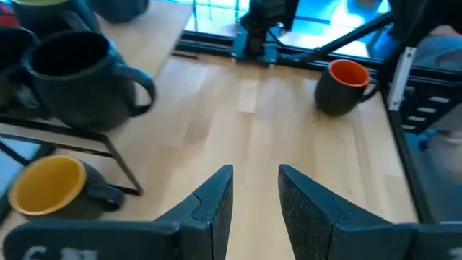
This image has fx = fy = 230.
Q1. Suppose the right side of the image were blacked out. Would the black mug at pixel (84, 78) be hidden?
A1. no

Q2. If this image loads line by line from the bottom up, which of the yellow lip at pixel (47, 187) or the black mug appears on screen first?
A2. the yellow lip

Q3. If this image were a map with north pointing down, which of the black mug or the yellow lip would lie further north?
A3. the yellow lip

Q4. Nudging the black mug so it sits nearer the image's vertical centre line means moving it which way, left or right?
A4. right

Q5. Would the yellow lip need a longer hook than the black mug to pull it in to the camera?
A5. yes

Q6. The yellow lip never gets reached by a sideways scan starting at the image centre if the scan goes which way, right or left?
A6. right

